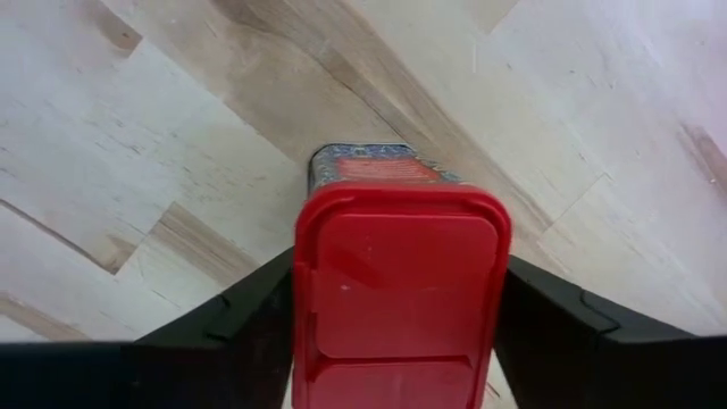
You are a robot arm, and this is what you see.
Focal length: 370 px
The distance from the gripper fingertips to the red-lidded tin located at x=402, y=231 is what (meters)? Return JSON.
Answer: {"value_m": 0.036}
